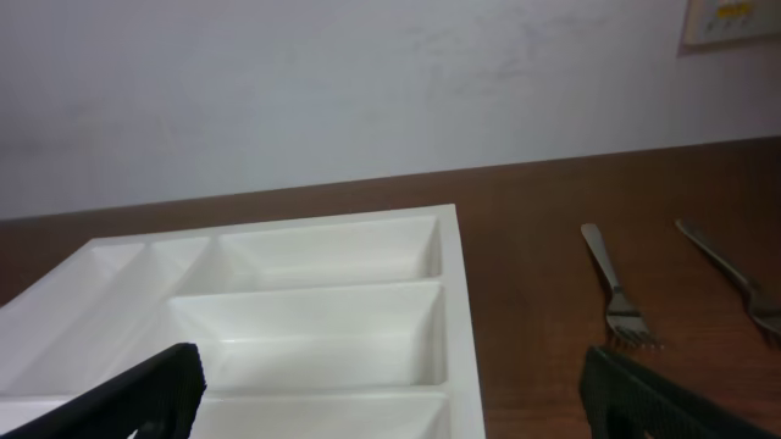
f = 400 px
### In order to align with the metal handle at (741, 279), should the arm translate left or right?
Right

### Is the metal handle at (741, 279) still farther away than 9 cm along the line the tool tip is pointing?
Yes

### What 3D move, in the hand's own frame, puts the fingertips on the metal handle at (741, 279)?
29.4 cm right, 11.2 cm down and 20.7 cm forward

